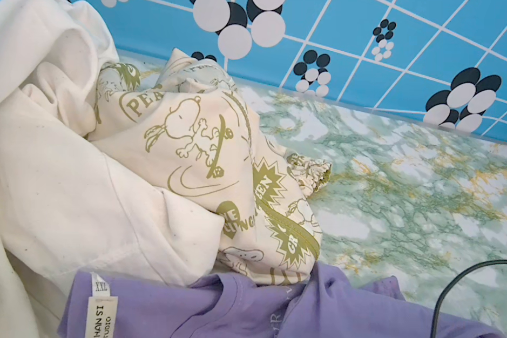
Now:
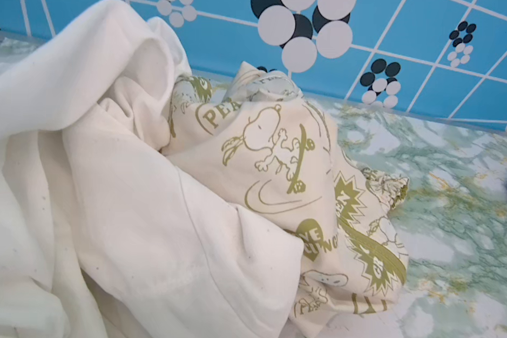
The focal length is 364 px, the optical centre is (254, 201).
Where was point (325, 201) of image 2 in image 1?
[242, 185]
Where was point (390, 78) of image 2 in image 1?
[321, 69]
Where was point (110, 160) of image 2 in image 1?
[33, 145]
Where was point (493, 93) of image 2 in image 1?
[411, 86]
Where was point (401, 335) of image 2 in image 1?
hidden
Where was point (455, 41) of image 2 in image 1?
[378, 37]
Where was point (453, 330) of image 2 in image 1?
hidden
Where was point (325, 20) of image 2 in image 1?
[259, 10]
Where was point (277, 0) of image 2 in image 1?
out of view
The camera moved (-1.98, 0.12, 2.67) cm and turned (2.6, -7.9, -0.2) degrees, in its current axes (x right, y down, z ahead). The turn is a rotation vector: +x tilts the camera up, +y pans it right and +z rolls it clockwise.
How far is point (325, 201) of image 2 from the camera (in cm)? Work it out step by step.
In image 1: (242, 185)
Lens distortion: small
With the camera's turn undone = (242, 185) rotated by (-2.6, 7.9, 0.2) degrees = (292, 202)
Disparity in x = 292 - 325 = -33 px
Pixels from centre = 292 - 254 = 38 px
Depth = (focal length * move right - pixels from centre * move ahead) / disparity = (364 * (-1.98) - 38 * 2.67) / (-33) = (-720.72 - 101.46) / (-33) = -822.18 / (-33) = 24.9 cm
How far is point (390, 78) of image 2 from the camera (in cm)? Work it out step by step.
In image 1: (321, 69)
Lens distortion: small, but non-square pixels can throw off triangulation
Depth ~ 60.9 cm
